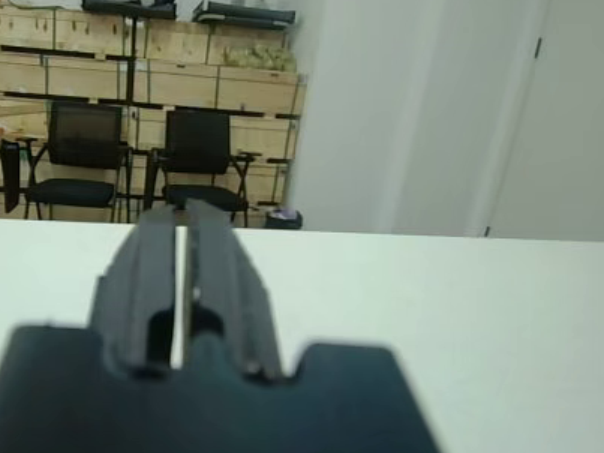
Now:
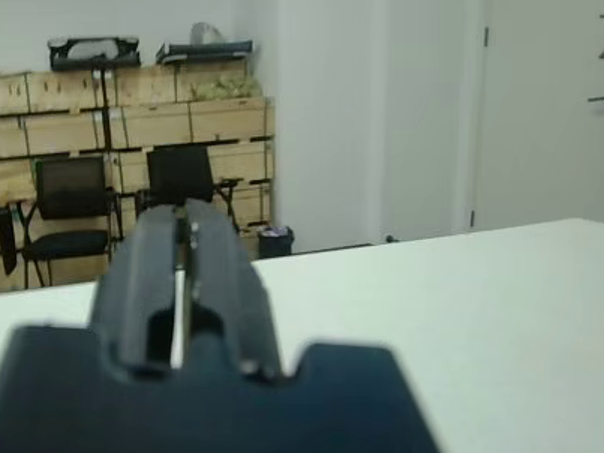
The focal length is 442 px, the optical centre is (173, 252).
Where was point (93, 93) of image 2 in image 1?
[122, 41]
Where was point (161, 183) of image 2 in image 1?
[176, 146]
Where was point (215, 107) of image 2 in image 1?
[245, 75]
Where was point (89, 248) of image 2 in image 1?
[93, 199]
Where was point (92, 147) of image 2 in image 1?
[112, 97]
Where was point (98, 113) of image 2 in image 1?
[123, 62]
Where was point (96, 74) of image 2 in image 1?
[128, 21]
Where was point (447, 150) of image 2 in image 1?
[475, 159]
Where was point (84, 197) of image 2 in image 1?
[96, 147]
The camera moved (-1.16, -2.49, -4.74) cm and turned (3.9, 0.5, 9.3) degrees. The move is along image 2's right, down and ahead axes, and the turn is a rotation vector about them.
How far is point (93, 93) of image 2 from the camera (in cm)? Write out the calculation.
Same point in image 1: (122, 41)
Lens distortion: small
Without the rotation = (122, 41) rotated by (-3.9, -0.5, -9.3) degrees = (89, 87)
Shift in y = 87 - 93 = -6 px, too small to triangulate
Depth by eye ≈ 295.0 cm
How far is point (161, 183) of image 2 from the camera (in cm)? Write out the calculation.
Same point in image 1: (176, 146)
Lens distortion: small
Without the rotation = (176, 146) rotated by (-3.9, -0.5, -9.3) degrees = (158, 178)
Shift in y = 178 - 183 = -5 px, too small to triangulate
Depth by eye ≈ 277.3 cm
